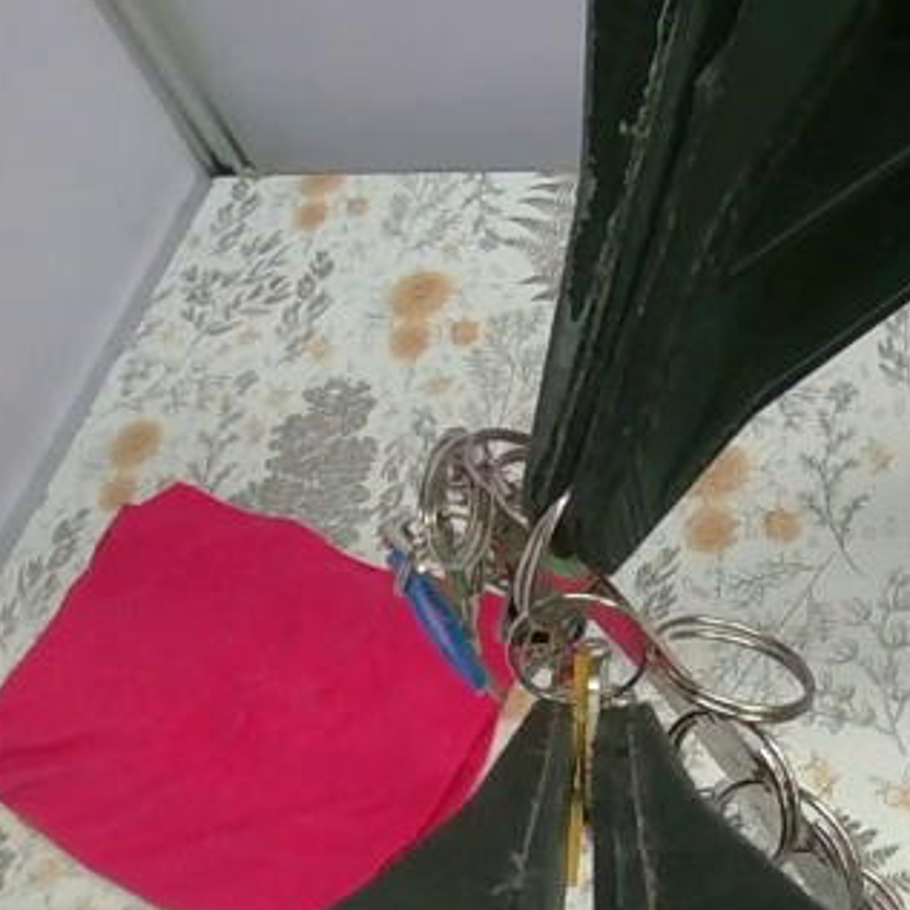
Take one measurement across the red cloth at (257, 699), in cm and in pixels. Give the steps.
Real size ≈ 21.7 cm
Endpoints: (113, 879), (365, 566)
Apparent size = √((365 - 113)² + (879 - 566)²) = 402 px
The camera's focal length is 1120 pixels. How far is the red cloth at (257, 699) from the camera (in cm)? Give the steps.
Distance from the camera = focal length · real size / apparent size = 1120 · 21.7 / 402 = 60.5 cm
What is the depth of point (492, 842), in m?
0.094
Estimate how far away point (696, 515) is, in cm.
62.9
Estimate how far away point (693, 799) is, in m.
0.106
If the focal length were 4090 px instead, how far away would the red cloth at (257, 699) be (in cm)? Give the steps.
Distance from the camera = focal length · real size / apparent size = 4090 · 21.7 / 402 = 220.8 cm
